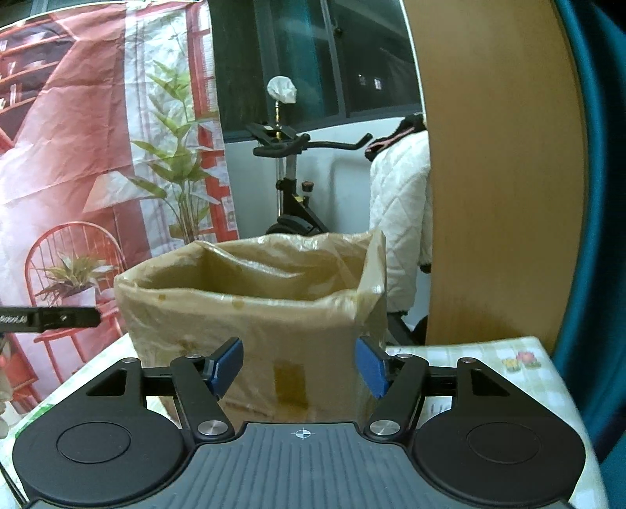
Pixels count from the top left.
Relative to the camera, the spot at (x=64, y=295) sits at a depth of seventy-eight centimetres.
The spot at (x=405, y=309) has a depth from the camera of eighty-five centimetres.
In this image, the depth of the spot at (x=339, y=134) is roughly one hundred thirty-three centimetres.
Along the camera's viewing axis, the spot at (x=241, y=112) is one hundred sixty-one centimetres out.
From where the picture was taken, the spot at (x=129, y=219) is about ninety-two centimetres away.
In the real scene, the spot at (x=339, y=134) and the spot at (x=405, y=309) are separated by ninety-four centimetres, point to point.
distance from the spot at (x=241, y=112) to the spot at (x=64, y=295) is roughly one hundred forty-five centimetres
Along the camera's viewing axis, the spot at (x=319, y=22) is one hundred twenty-seven centimetres out.
